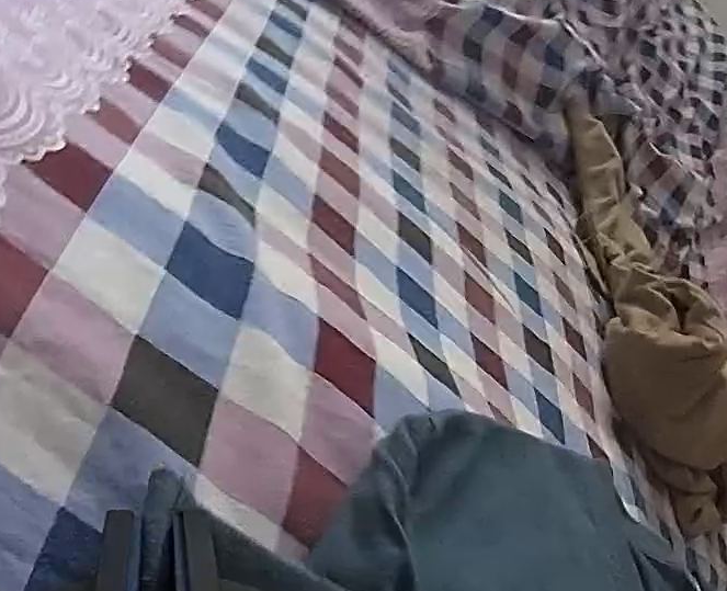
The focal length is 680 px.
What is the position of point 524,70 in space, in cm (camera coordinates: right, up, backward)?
(17.2, 22.1, -64.3)

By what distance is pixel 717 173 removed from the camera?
0.91 meters

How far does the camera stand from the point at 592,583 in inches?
9.34

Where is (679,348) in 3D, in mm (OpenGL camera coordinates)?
(199, -26, -385)

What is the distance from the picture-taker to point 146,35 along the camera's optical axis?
0.28 meters

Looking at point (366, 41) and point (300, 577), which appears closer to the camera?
point (300, 577)

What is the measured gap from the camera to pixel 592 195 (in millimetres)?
644

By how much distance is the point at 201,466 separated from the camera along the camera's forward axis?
144mm

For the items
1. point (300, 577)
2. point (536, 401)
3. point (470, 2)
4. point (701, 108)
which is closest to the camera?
point (300, 577)

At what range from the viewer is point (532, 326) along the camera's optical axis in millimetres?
386

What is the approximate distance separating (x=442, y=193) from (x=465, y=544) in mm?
258

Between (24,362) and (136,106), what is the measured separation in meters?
0.13

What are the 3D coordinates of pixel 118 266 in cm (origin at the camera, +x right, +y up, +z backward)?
(-6.0, 0.8, -16.0)

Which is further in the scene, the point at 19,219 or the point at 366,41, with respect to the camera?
the point at 366,41

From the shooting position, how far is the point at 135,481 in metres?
0.13

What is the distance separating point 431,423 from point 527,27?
22.09 inches

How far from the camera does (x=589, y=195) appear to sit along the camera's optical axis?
64.6 cm

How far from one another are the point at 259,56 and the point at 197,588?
32.1 cm

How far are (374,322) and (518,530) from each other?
8.8 cm

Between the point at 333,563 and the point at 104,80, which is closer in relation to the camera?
the point at 333,563

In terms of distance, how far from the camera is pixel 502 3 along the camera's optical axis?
63.1 centimetres

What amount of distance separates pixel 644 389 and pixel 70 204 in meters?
0.36

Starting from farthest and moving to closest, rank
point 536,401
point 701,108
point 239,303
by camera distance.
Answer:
point 701,108 > point 536,401 > point 239,303
